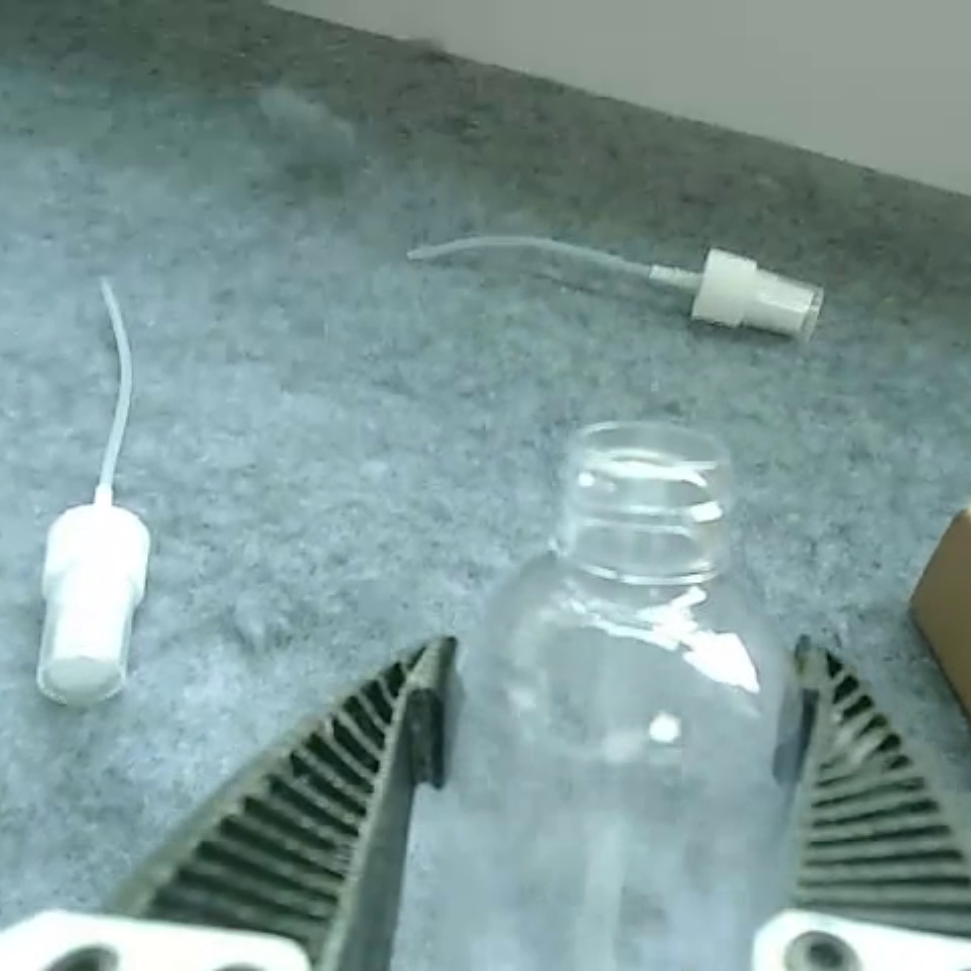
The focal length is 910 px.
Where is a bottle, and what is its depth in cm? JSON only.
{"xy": [603, 830], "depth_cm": 10.7}
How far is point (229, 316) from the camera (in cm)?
30.3
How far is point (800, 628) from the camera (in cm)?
23.8
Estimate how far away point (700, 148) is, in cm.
40.1
